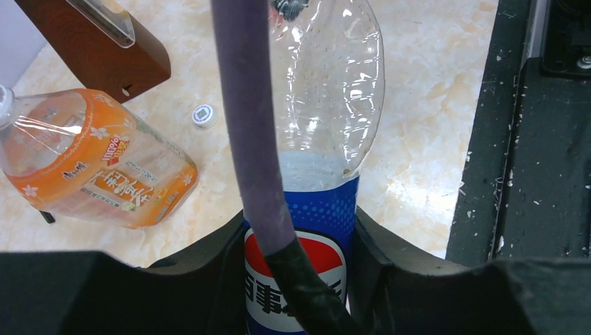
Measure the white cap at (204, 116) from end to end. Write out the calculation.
Physical size ≈ 2.8 cm
Opposite edges: (195, 124), (212, 110)
Size in pixels = sqrt((212 - 195)^2 + (124 - 110)^2) = 22 px
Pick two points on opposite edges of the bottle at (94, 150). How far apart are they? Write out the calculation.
Physical size ≈ 11.3 cm
Opposite edges: (82, 218), (105, 93)
Size in pixels = sqrt((105 - 82)^2 + (218 - 93)^2) = 127 px
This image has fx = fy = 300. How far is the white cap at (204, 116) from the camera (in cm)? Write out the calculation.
Depth = focal length * physical size / size in pixels = 300 * 2.8 / 22 = 38.2 cm
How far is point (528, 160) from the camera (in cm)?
28.5
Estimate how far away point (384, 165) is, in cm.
31.6
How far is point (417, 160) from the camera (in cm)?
31.0
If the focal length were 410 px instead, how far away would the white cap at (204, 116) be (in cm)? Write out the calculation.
Depth = focal length * physical size / size in pixels = 410 * 2.8 / 22 = 52.2 cm
